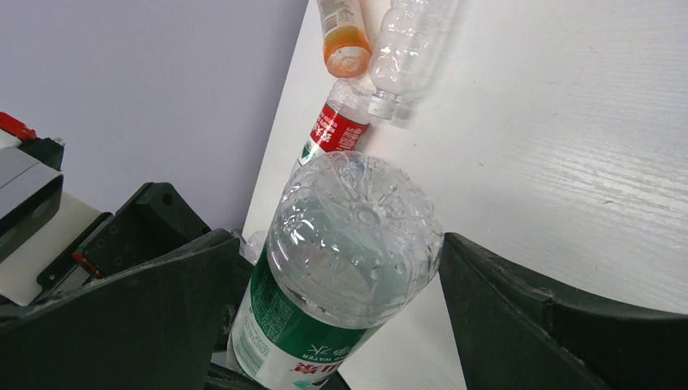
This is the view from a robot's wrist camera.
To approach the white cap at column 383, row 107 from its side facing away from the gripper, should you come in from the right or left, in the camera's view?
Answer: right
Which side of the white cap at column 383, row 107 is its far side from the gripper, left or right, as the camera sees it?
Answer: right
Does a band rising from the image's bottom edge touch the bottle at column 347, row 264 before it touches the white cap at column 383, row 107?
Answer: yes
